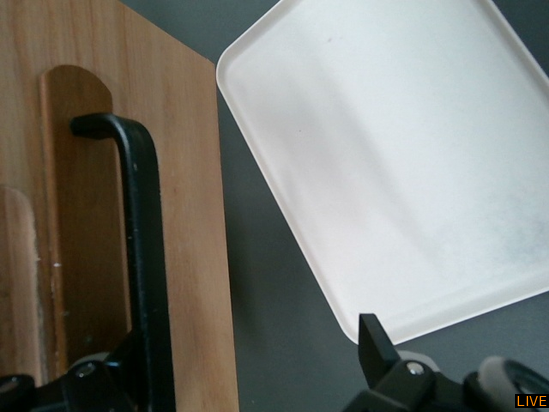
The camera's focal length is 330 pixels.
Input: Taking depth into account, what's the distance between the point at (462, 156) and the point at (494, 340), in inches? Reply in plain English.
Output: Going straight from the point at (462, 156) to the point at (494, 340) covers 6.9 inches.
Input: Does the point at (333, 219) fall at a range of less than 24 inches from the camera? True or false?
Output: true
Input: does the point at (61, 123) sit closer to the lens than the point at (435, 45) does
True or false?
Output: true
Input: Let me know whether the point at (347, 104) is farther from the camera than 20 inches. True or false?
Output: false
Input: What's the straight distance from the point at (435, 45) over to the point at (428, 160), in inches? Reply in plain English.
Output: The 3D distance between the point at (435, 45) and the point at (428, 160) comes to 4.3 inches.
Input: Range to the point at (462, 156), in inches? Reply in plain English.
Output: The z-distance from the camera to the point at (462, 156) is 12.2 inches.
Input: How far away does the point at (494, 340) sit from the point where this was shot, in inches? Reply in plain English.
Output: The range from the camera to the point at (494, 340) is 12.0 inches.
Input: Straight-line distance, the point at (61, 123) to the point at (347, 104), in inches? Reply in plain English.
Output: Taking depth into account, the point at (61, 123) and the point at (347, 104) are 11.1 inches apart.
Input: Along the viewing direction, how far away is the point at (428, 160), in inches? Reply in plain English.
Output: From the lens, the point at (428, 160) is about 12.7 inches away.
